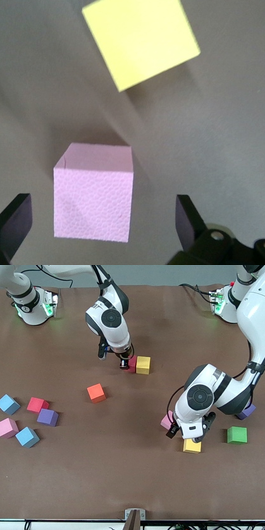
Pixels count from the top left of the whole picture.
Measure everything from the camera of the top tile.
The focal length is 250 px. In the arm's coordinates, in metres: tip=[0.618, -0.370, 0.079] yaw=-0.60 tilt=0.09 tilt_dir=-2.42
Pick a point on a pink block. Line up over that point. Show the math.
Pink block: at (93, 201)
Going straight down, the gripper lands at: (106, 193)
Offset right in the image ≈ -0.010 m
Offset up in the image ≈ -0.007 m
Image right, in the arm's axes = (cos(yaw), sin(yaw)) = (cos(-0.60), sin(-0.60)) = (0.825, -0.565)
Image up, in the arm's axes = (-sin(yaw), cos(yaw)) = (0.565, 0.825)
Move = offset right · image right + offset up · image up = -0.010 · (0.825, -0.565) + (-0.007) · (0.565, 0.825) = (-0.012, 0.000) m
New position = tip + move = (0.618, -0.370) + (-0.012, 0.000) = (0.606, -0.370) m
Distance to move = √((-0.012)² + 0.000²) = 0.012 m
Lined up already (within 0.02 m)? 0.012 < 0.02, so yes
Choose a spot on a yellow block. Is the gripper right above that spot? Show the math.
Yellow block: at (140, 26)
Going straight down, the gripper lands at: (106, 193)
Offset right in the image ≈ 0.026 m
Offset up in the image ≈ 0.120 m
Image right, in the arm's axes = (cos(yaw), sin(yaw)) = (cos(-0.60), sin(-0.60)) = (0.825, -0.565)
Image up, in the arm's axes = (-sin(yaw), cos(yaw)) = (0.565, 0.825)
Move = offset right · image right + offset up · image up = 0.026 · (0.825, -0.565) + 0.120 · (0.565, 0.825) = (0.089, 0.084) m
New position = tip + move = (0.618, -0.370) + (0.089, 0.084) = (0.707, -0.286) m
Distance to move = √(0.089² + 0.084²) = 0.122 m
Lined up (within 0.02 m)? 0.122 ≥ 0.02, so no
